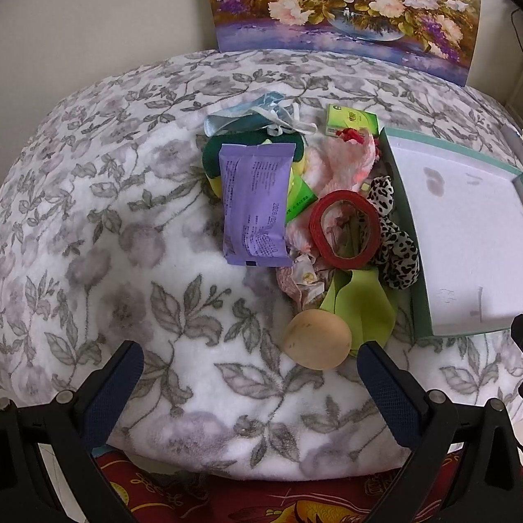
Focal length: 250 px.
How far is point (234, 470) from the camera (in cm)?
16.1
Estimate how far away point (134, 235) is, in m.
0.246
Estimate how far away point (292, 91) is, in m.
0.302
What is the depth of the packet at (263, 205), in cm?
18.3
